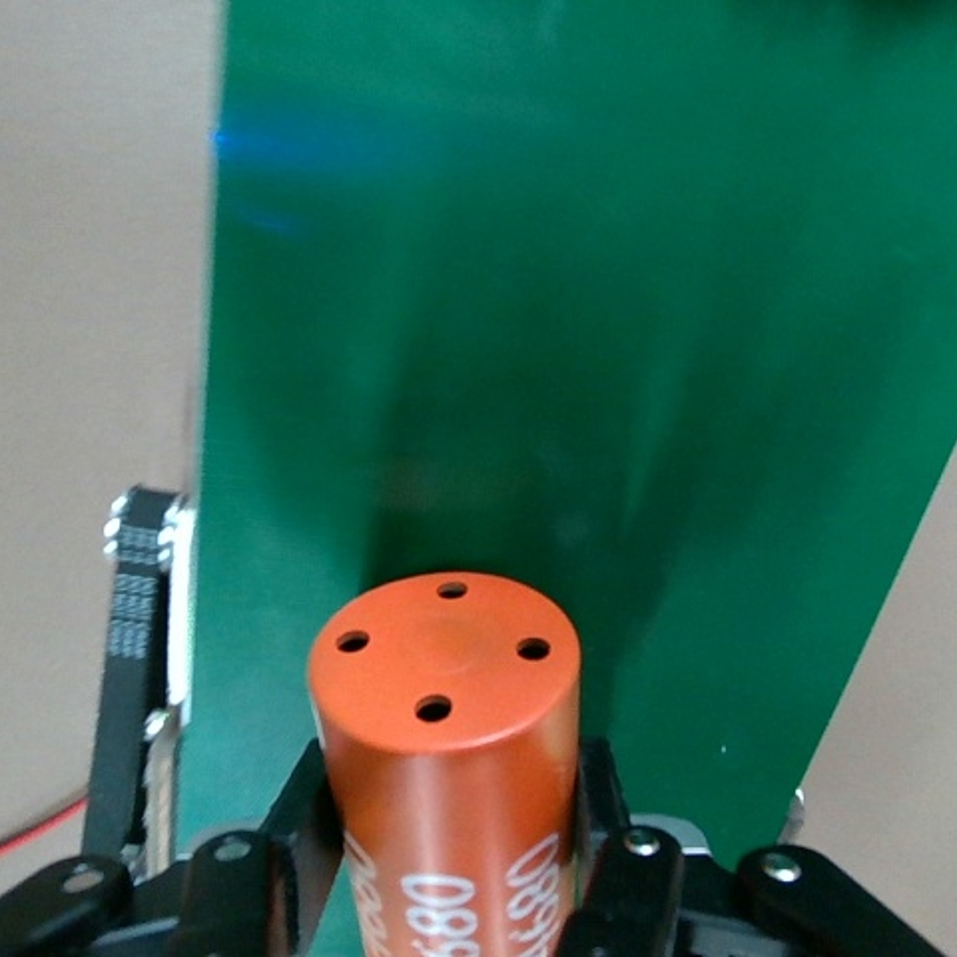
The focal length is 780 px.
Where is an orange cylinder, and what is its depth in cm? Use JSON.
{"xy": [443, 676], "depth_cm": 12.6}
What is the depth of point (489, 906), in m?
0.130
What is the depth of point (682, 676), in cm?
17.4
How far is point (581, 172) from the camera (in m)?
0.131
